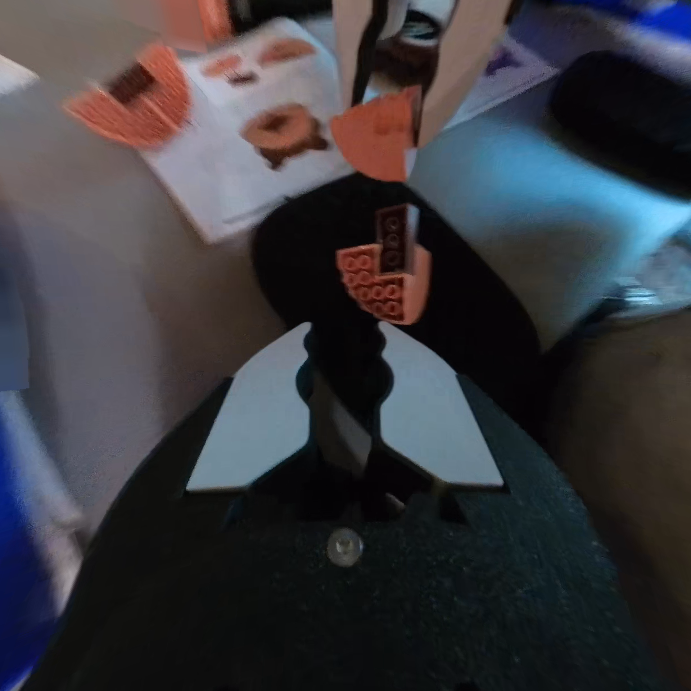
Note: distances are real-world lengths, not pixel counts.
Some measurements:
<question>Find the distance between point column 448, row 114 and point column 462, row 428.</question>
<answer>about 162 mm</answer>
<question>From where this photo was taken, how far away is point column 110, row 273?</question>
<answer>about 171 mm</answer>
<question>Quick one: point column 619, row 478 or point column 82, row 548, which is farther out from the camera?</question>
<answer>point column 619, row 478</answer>
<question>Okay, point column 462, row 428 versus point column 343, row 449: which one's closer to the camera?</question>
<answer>point column 462, row 428</answer>
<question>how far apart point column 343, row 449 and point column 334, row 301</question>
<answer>about 81 mm</answer>
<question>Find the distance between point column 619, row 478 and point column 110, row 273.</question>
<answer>about 301 mm</answer>
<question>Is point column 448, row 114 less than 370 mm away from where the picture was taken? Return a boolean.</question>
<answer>true</answer>
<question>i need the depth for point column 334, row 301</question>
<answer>about 167 mm</answer>
